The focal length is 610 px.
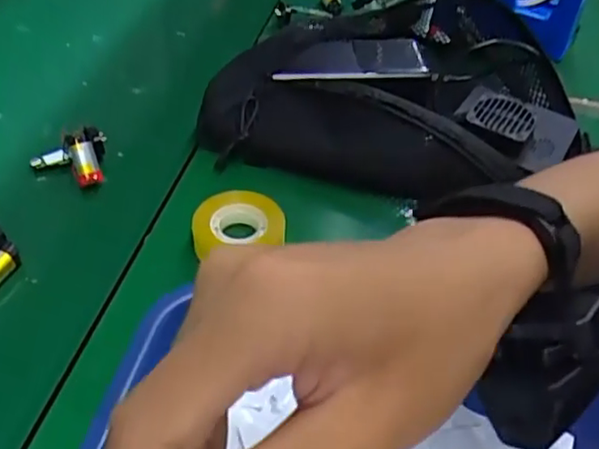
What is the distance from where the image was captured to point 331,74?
17.90 inches

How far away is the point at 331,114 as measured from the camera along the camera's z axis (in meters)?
0.433

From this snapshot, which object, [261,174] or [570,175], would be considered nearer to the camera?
[570,175]

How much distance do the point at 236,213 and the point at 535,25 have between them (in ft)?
1.195

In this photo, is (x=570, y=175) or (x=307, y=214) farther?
(x=307, y=214)

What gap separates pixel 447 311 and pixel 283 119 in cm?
29.3

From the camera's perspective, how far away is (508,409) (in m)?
0.221

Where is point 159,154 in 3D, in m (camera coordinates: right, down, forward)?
(-0.105, -0.053, 0.454)

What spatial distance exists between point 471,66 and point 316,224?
0.577ft

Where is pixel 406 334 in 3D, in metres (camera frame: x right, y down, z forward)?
(0.028, 0.028, 0.158)

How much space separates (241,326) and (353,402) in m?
0.037

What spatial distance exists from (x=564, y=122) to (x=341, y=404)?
1.128 ft

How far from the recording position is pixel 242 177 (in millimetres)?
448

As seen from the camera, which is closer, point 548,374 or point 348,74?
point 548,374

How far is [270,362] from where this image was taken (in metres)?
0.139

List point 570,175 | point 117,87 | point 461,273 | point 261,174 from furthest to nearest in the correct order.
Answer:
point 117,87
point 261,174
point 570,175
point 461,273

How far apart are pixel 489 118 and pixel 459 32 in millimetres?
178

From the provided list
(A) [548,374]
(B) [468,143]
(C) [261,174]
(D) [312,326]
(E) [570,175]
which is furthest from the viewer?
(C) [261,174]

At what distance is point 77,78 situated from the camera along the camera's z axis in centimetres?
51.1

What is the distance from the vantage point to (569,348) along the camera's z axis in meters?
0.214

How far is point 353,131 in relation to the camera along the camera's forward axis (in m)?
0.430

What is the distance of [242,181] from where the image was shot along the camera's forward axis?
448mm

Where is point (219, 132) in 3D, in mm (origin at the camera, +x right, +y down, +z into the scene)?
(-60, -69, 457)
